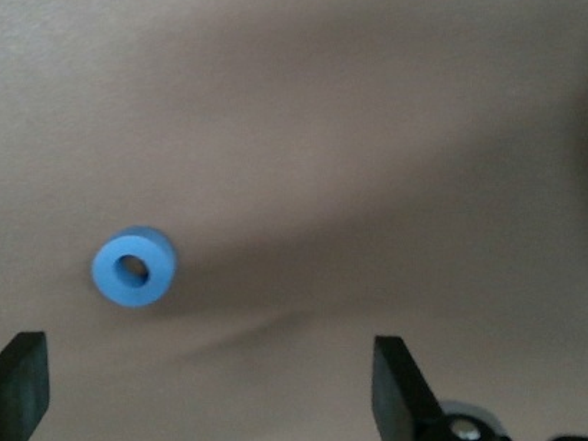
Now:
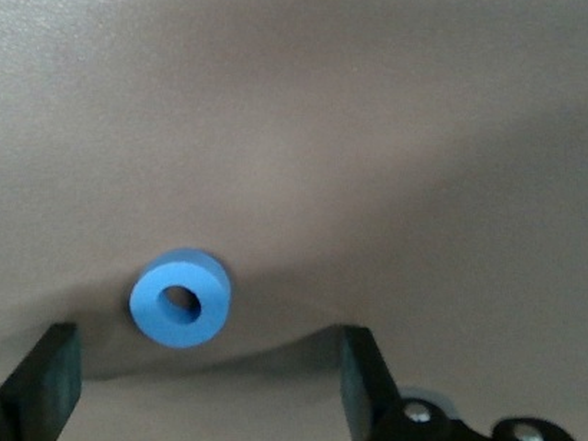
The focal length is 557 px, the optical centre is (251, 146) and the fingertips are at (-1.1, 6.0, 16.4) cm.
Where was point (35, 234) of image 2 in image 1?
[15, 218]
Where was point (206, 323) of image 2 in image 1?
[154, 286]
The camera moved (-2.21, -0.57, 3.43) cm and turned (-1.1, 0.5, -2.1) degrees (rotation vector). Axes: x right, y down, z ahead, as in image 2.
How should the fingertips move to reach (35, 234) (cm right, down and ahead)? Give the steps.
Same point in image 1: (15, 218)
Lens distortion: small
With the camera's turn undone = (15, 218) rotated by (1.1, -0.5, 2.1) degrees = (7, 199)
Disparity in y = 199 − 234 = -35 px
Pixels from centre = 199 − 146 = 53 px
Depth = (focal length × move down − pixels from centre × move ahead) ÷ disparity = (557 × (-0.57) − 53 × 3.43) ÷ (-35) = (-317.49 − 181.79) ÷ (-35) = -499.28 ÷ (-35) = 14.3 cm
Right of the camera = (x − centre x) × depth ÷ focal length = (35 − 251) × 14.3 ÷ 557 = -5.5 cm
Down from the camera = (y − centre y) × depth ÷ focal length = (234 − 146) × 14.3 ÷ 557 = 2.3 cm
Offset = (right, down, depth) − fingertips = (-5.5, 2.3, 14.3) − (-1.1, 6.0, 16.4) = (-4.4, -3.7, -2.1) cm
Between the fingers? no
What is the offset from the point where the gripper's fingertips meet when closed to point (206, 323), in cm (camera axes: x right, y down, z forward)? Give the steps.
Same point in image 1: (154, 286)
Lens distortion: small
With the camera's turn undone = (154, 286) rotated by (1.1, -0.5, 2.1) degrees = (145, 271)
Disparity in x = 145 − 206 = -61 px
Pixels from centre = 145 − 251 = -106 px
Depth = (focal length × move right − pixels from centre × move ahead) ÷ disparity = (557 × (-2.21) − (-106) × 3.43) ÷ (-61) = (-1230.97 − (-363.58)) ÷ (-61) = -867.39 ÷ (-61) = 14.2 cm
Right of the camera = (x − centre x) × depth ÷ focal length = (206 − 251) × 14.2 ÷ 557 = -1.1 cm
Down from the camera = (y − centre y) × depth ÷ focal length = (323 − 146) × 14.2 ÷ 557 = 4.5 cm
Offset = (right, down, depth) − fingertips = (-1.1, 4.5, 14.2) − (-1.1, 6.0, 16.4) = (0.0, -1.5, -2.2) cm
Between the fingers? maybe
